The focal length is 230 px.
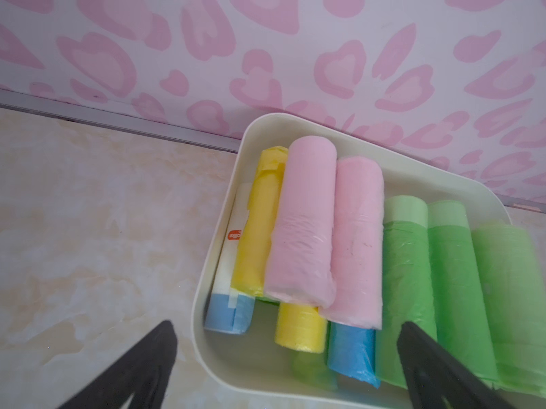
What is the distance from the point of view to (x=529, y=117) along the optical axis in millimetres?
278

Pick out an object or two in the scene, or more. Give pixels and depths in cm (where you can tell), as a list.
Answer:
- pink roll [300, 226]: 16.4 cm
- storage box [214, 353]

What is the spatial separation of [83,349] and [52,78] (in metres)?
0.29

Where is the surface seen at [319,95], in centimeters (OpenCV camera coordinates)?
(5.8, -12.6, 27.8)

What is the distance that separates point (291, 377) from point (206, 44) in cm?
31.9

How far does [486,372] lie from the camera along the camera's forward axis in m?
0.17

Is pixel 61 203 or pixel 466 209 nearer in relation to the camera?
pixel 61 203

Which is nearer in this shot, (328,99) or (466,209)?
(328,99)

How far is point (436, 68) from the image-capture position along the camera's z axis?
0.777 ft

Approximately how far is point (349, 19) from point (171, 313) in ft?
1.04

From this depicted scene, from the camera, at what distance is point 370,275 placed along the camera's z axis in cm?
16.6

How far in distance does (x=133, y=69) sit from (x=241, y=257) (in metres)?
0.24

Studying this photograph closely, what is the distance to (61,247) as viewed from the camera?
243 millimetres

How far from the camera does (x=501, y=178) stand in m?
0.39

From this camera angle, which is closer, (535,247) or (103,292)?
(103,292)

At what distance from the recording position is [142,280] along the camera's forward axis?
0.25 meters

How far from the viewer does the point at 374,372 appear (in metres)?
0.18

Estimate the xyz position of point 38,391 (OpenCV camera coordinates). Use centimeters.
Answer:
(-19.3, 14.5, 20.1)
